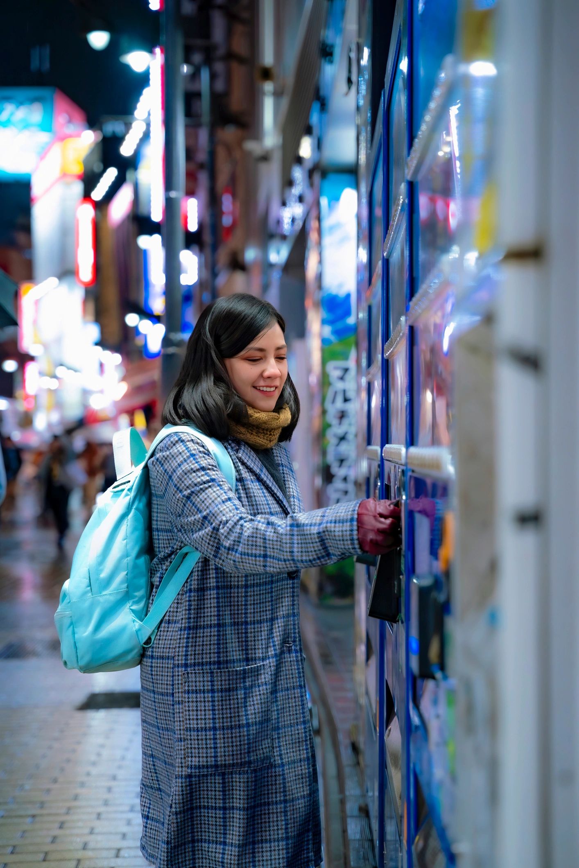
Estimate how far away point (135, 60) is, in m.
7.090
